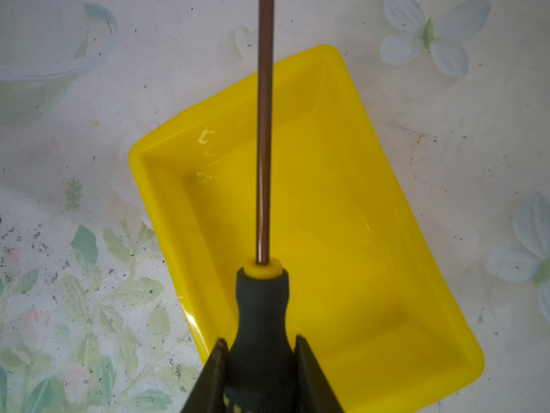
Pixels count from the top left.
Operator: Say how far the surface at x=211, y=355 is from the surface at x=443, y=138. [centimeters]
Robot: 27.1 centimeters
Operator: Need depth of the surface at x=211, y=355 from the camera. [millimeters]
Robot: 78 millimeters
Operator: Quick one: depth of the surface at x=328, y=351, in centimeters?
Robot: 22.6 centimeters
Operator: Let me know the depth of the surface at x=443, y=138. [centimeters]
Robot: 24.0 centimeters
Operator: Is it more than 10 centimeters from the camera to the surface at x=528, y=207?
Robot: yep
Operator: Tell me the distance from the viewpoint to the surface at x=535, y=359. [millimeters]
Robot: 219 millimeters
